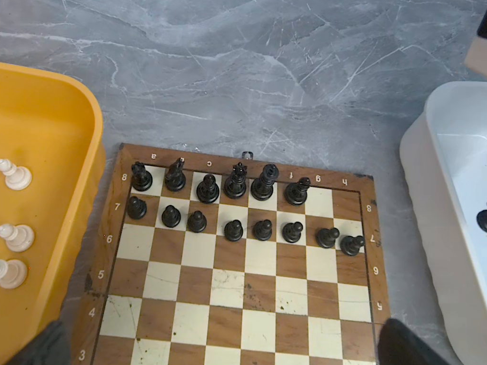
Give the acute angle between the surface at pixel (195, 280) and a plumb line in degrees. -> 89
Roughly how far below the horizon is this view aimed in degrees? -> 66
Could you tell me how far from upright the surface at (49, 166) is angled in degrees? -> 89
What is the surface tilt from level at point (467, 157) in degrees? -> 0
